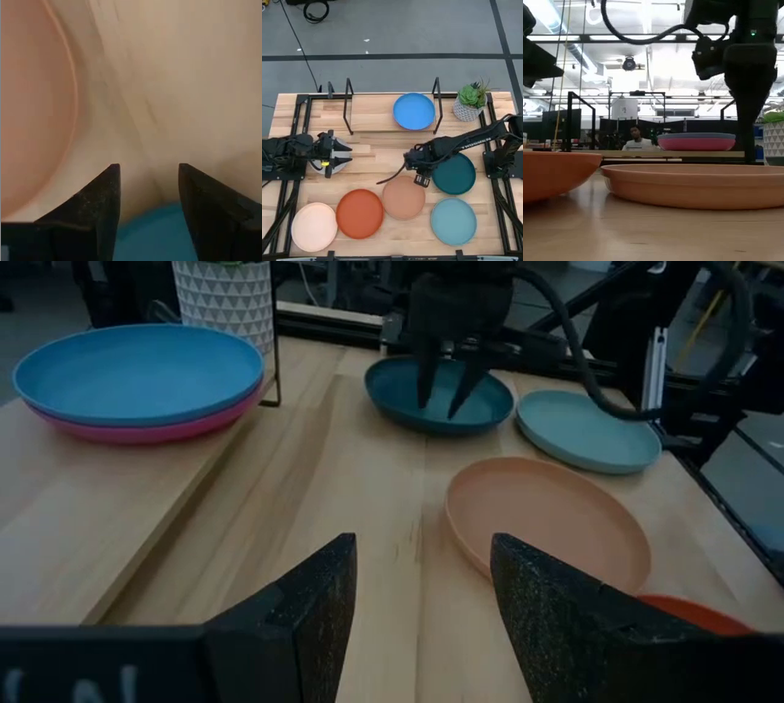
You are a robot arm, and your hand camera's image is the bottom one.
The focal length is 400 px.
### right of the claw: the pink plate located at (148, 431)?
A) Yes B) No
B

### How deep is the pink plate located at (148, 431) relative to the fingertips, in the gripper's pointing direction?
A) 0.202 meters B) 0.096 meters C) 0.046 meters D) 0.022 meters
A

